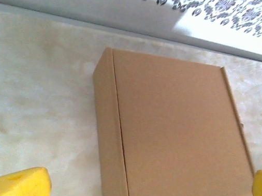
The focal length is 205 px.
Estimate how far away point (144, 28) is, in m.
0.29
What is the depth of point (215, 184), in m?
0.18
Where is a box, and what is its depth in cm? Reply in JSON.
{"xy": [174, 145], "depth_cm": 17.8}
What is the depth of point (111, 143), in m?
0.16
